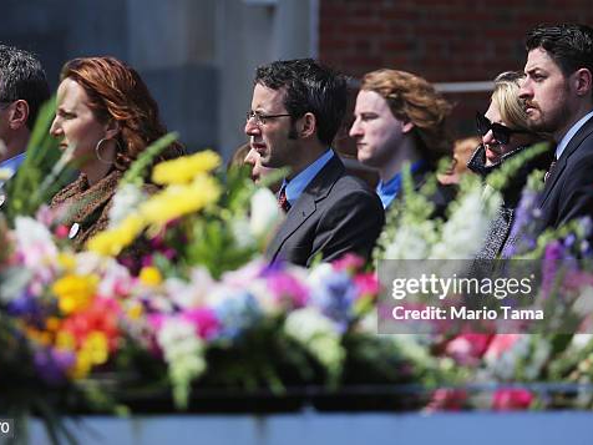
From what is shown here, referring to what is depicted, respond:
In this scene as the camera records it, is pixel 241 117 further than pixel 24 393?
Yes

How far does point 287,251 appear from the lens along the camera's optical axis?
9.41 meters

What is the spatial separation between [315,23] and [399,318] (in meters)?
11.9

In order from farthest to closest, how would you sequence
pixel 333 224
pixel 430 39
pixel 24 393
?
1. pixel 430 39
2. pixel 333 224
3. pixel 24 393

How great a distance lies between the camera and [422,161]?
12.5 metres

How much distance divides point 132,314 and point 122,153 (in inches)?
157

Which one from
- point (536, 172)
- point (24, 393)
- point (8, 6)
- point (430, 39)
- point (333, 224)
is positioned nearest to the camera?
point (24, 393)

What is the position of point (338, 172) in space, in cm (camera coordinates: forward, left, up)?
(1005, -14, 17)

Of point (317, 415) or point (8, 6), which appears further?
point (8, 6)

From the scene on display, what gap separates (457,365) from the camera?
5932 millimetres

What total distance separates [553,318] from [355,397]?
25.9 inches

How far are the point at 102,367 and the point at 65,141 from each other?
3.82 metres

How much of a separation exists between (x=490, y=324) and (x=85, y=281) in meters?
0.94

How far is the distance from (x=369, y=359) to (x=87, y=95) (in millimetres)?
4047

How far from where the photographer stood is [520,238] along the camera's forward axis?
6.91m

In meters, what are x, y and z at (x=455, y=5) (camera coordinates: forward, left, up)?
(17.89, -0.94, 1.28)

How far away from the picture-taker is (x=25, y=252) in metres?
5.81

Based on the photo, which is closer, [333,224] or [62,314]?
[62,314]

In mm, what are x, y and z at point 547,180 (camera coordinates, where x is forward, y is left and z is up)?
(9630, -797, 135)

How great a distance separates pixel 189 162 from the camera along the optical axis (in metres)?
5.99

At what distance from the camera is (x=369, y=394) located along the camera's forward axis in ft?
18.5

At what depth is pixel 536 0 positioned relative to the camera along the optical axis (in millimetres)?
17979

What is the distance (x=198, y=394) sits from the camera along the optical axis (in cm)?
552
